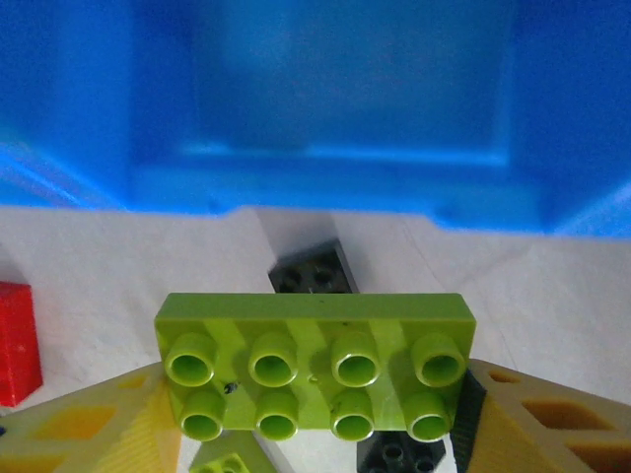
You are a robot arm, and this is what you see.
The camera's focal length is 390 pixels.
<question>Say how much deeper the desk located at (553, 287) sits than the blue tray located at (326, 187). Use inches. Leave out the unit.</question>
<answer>2.2</answer>
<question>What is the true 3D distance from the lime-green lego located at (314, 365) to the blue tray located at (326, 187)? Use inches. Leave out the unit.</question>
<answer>2.2</answer>
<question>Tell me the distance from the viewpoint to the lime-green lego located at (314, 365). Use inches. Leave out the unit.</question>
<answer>3.1</answer>
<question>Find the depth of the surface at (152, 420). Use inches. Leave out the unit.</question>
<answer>3.0</answer>
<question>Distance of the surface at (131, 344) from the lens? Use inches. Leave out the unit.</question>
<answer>8.2</answer>
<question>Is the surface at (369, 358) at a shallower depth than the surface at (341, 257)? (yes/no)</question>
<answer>Yes.</answer>
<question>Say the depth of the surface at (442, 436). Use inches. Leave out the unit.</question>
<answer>3.2</answer>
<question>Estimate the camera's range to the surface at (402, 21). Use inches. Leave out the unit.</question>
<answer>5.9</answer>
